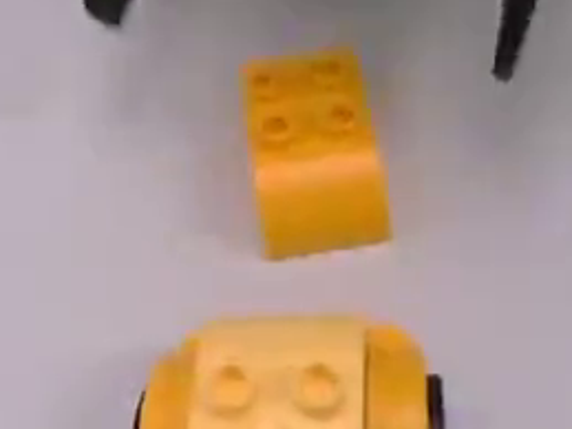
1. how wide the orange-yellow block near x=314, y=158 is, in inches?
1.2
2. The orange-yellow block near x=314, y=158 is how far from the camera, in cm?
21.2
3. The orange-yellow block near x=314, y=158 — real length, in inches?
2.1
